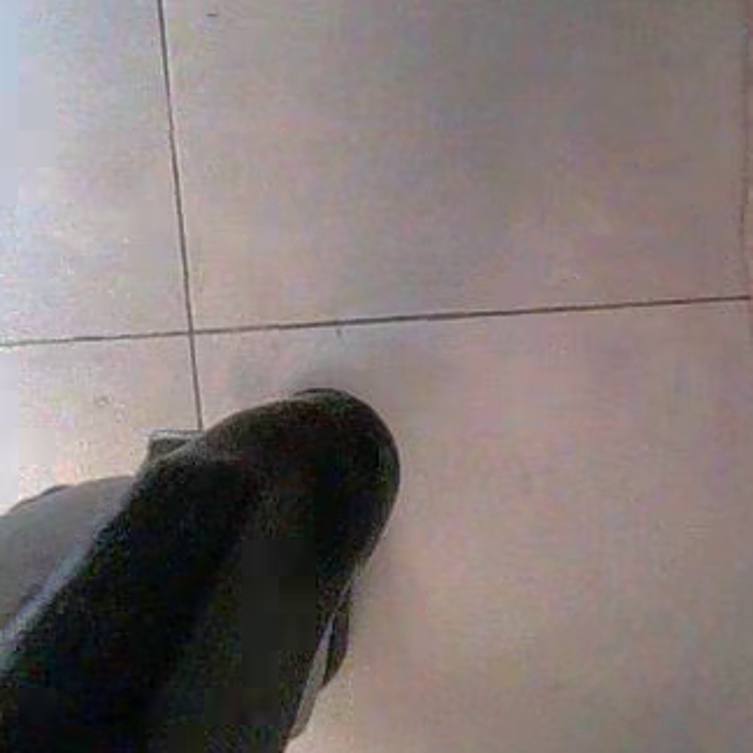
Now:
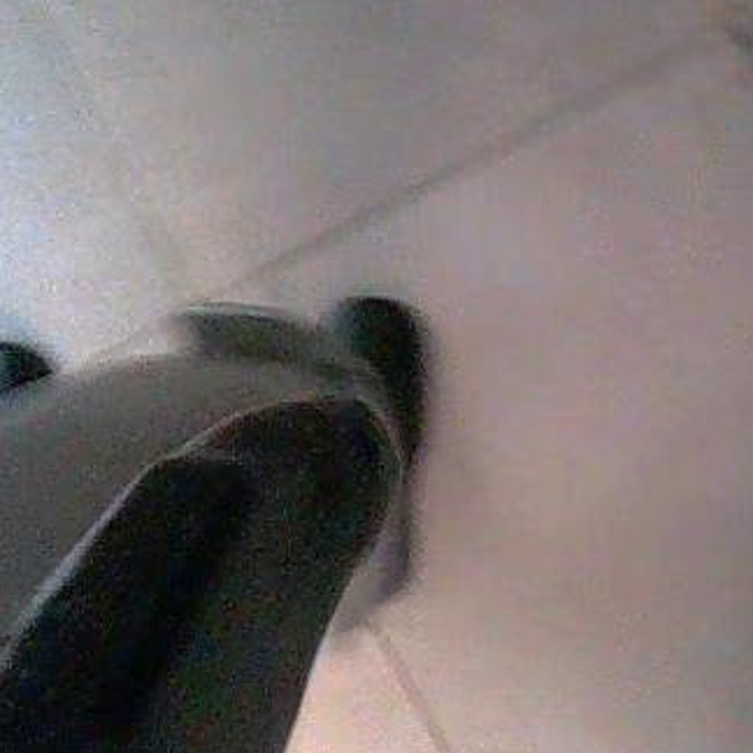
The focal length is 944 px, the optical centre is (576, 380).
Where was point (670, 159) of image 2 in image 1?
[672, 384]
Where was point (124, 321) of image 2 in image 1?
[109, 320]
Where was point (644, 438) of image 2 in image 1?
[547, 618]
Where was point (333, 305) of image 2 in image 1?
[316, 387]
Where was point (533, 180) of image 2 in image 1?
[546, 352]
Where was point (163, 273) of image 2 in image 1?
[169, 292]
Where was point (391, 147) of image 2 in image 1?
[432, 270]
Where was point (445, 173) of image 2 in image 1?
[470, 313]
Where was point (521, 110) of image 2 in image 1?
[562, 288]
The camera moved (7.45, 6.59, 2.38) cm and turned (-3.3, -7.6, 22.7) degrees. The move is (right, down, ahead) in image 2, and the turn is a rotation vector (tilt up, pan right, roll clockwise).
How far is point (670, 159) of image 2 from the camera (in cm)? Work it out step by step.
Same point in image 1: (672, 384)
Lens distortion: small
With the camera's turn undone = (672, 384) rotated by (3.3, 7.6, -22.7) degrees = (781, 267)
Shift in x = 781 − 670 = 111 px
Pixels from centre = 781 − 576 = 205 px
Depth = (focal length × move right − pixels from centre × move ahead) ÷ shift = (944 × 7.45 − 205 × 2.38) ÷ 111 = (7032.8 − 487.9) ÷ 111 = 6544.9 ÷ 111 = 59.0 cm
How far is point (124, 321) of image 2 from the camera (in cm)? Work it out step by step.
Same point in image 1: (109, 320)
Lens distortion: small
With the camera's turn undone = (109, 320) rotated by (3.3, 7.6, -22.7) degrees = (255, 423)
Shift in x = 255 − 124 = 131 px
Pixels from centre = 255 − 576 = -321 px
Depth = (focal length × move right − pixels from centre × move ahead) ÷ shift = (944 × 7.45 − (-321) × 2.38) ÷ 131 = (7032.8 − (-763.98)) ÷ 131 = 7796.78 ÷ 131 = 59.5 cm
